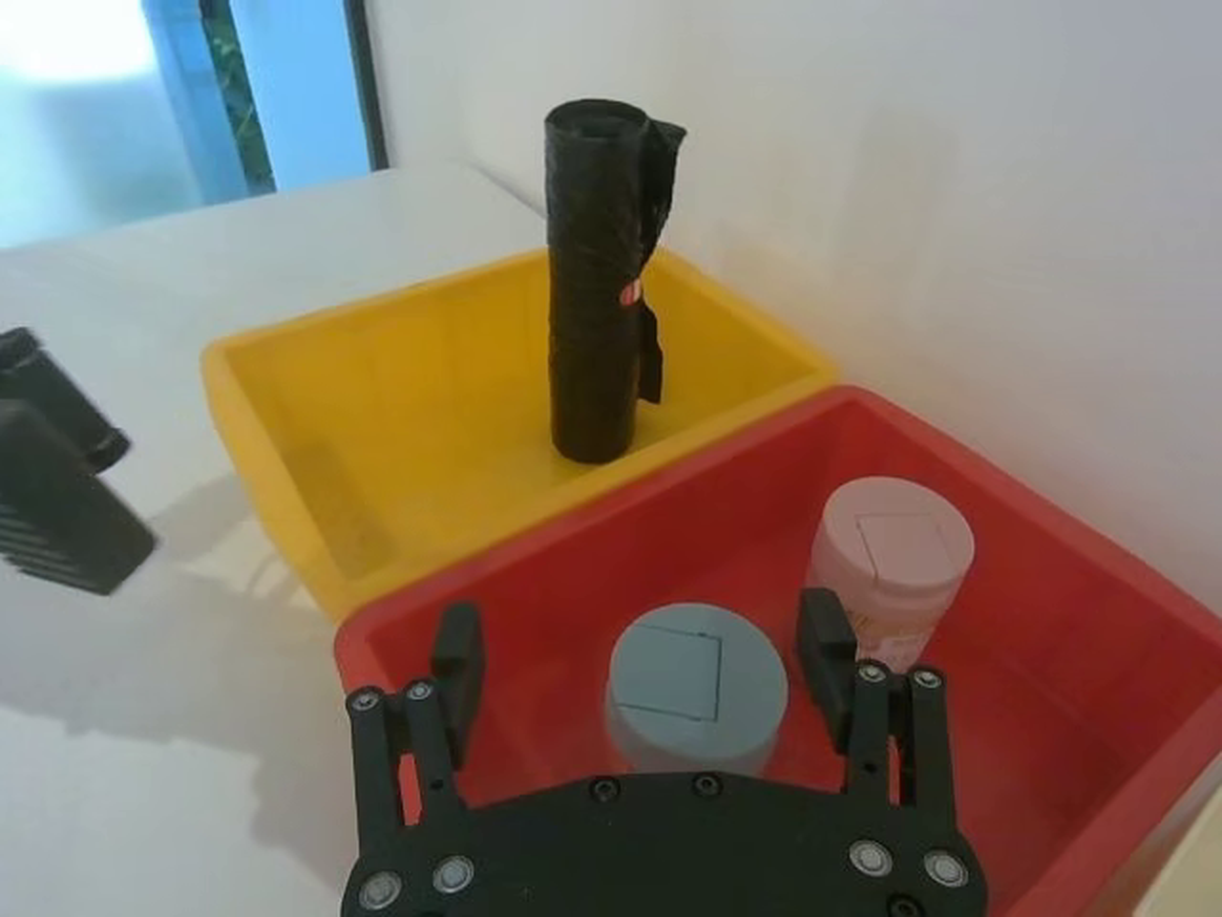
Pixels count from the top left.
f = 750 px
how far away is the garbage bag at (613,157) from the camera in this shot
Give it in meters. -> 0.274 meters
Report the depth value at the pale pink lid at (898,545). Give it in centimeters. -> 23.9 centimeters
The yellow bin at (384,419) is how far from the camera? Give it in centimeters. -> 39.1 centimeters
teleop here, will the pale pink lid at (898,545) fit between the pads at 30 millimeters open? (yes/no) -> no
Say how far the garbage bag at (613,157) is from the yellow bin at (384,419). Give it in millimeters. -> 190 millimeters
